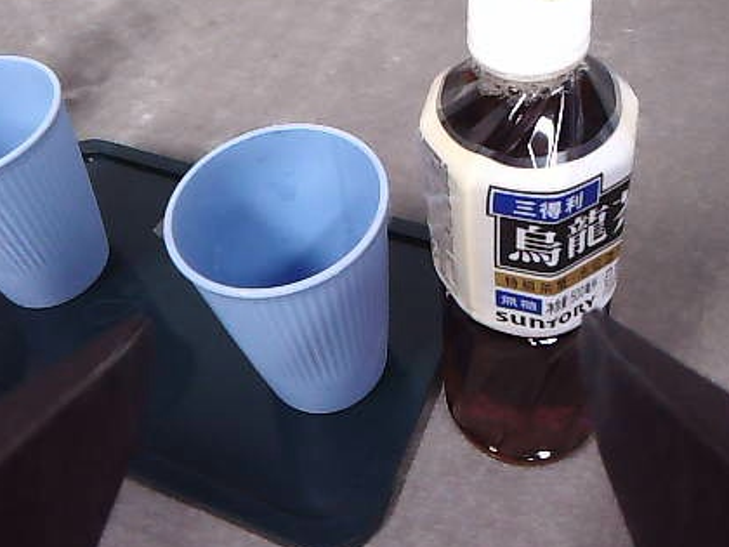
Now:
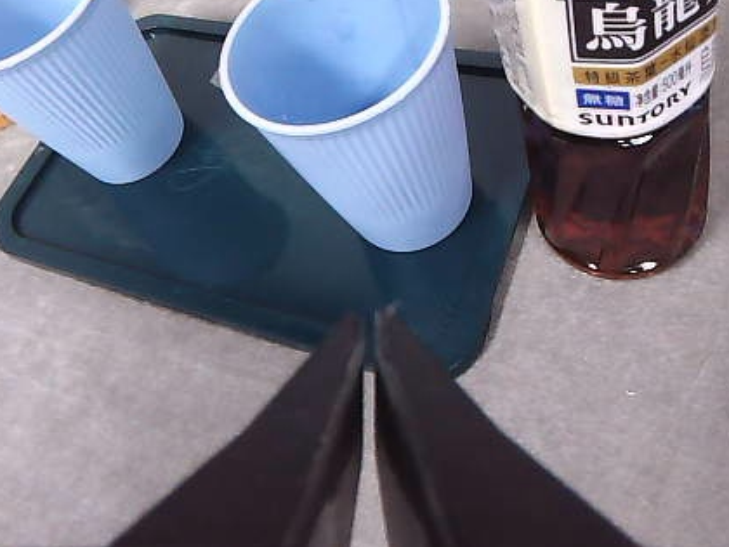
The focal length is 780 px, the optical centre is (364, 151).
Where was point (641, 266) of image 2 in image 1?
[538, 454]
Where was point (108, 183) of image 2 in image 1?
[20, 306]
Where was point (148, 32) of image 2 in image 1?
[88, 155]
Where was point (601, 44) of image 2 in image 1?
[521, 257]
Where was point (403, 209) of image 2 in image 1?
[320, 374]
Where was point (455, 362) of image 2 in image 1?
[352, 537]
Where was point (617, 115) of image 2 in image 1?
[529, 317]
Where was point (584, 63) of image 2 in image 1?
[505, 270]
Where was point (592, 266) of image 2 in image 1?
[493, 449]
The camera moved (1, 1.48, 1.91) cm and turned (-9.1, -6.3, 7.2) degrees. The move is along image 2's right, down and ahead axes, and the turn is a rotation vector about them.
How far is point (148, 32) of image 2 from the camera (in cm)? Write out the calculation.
Match in image 1: (88, 155)
Lens distortion: small
Without the rotation = (88, 155) rotated by (9.1, 6.3, -7.2) degrees = (174, 61)
Shift in y = 61 - 32 = 29 px
Pixels from centre = 61 - 151 = -90 px
Depth = (focal length · move down - pixels from centre · move ahead) / shift = (780 · 1.48 - (-90) · 1.91) / 29 = (1154.4 - (-171.9)) / 29 = 1326.3 / 29 = 45.7 cm
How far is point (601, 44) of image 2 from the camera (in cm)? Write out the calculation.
Match in image 1: (521, 257)
Lens distortion: small
Without the rotation = (521, 257) rotated by (9.1, 6.3, -7.2) degrees = (616, 108)
Shift in y = 108 - 44 = 64 px
Pixels from centre = 108 - 151 = -43 px
Depth = (focal length · move down - pixels from centre · move ahead) / shift = (780 · 1.48 - (-43) · 1.91) / 64 = (1154.4 - (-82.13)) / 64 = 1236.53 / 64 = 19.3 cm
